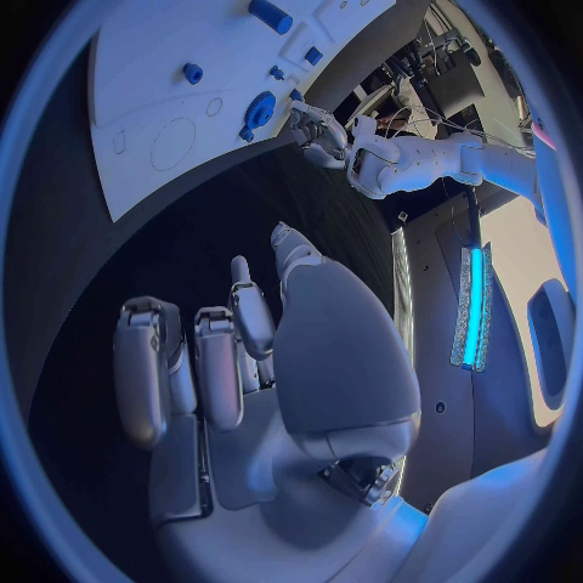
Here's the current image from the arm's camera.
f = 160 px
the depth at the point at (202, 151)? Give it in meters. It's 0.194m away.
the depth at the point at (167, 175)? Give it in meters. It's 0.166m away.
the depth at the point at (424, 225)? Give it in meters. It's 2.067m away.
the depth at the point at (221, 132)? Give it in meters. It's 0.197m away.
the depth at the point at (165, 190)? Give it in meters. It's 0.202m away.
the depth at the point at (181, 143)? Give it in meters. It's 0.148m away.
